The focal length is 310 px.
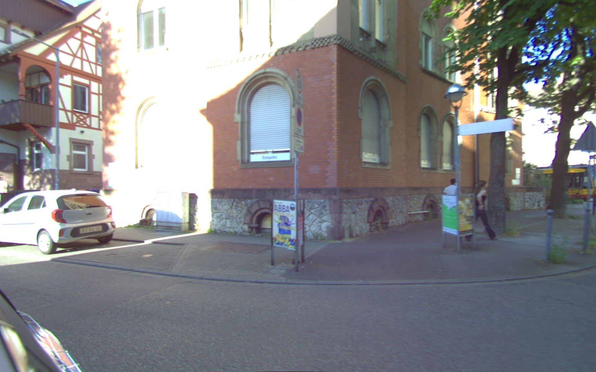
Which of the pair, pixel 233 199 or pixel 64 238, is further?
pixel 233 199

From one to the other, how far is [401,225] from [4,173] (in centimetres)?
2387

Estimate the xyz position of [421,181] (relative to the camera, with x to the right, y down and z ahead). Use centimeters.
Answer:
(514, -13, 1241)

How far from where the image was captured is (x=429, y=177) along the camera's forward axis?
42.3 ft

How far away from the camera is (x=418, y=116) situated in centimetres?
1238

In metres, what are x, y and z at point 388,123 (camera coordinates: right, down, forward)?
(3.20, -2.02, 10.43)

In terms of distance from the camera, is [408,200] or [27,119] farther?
[27,119]

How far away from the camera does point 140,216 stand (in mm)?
11106

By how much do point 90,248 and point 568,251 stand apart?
10900mm

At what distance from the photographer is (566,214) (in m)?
13.0

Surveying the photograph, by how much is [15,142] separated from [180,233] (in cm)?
1844

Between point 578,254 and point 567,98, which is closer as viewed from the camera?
point 578,254

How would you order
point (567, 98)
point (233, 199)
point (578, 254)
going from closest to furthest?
point (578, 254), point (233, 199), point (567, 98)

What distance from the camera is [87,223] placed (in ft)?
25.5

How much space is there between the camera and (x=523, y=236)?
9020 millimetres

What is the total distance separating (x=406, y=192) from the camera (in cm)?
1104

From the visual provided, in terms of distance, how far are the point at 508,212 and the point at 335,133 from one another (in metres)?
5.82

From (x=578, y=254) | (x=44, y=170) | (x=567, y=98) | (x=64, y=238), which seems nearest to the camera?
(x=578, y=254)

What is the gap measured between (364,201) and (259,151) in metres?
3.47

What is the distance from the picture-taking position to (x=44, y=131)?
759 inches

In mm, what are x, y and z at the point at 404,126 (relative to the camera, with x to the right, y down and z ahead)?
(3973, -2034, 11129)

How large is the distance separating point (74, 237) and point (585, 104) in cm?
1980

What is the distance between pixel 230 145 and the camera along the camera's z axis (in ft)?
31.2
